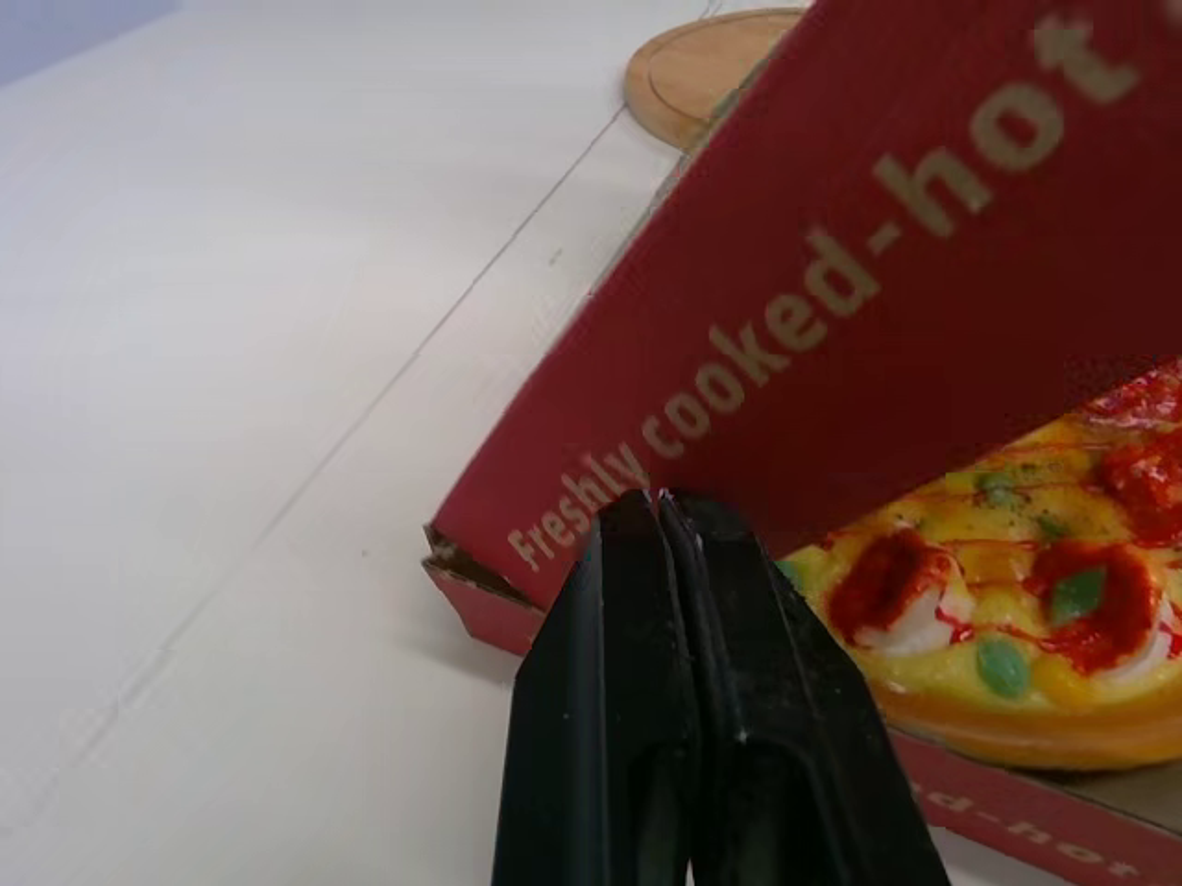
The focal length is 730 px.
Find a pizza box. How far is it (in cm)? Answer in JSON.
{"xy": [909, 259], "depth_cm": 7.3}
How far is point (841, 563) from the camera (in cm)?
16.7
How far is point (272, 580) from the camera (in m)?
0.208
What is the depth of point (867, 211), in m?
0.072
